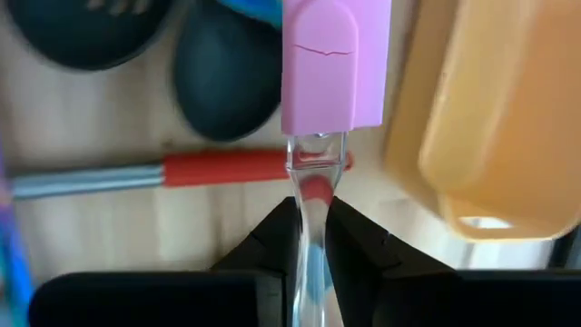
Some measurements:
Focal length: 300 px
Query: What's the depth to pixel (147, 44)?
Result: 0.161 m
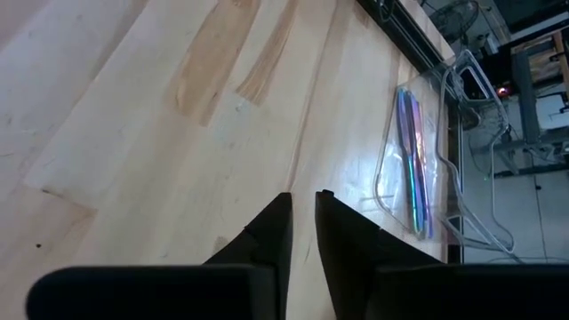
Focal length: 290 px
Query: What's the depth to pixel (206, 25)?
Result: 0.269 m
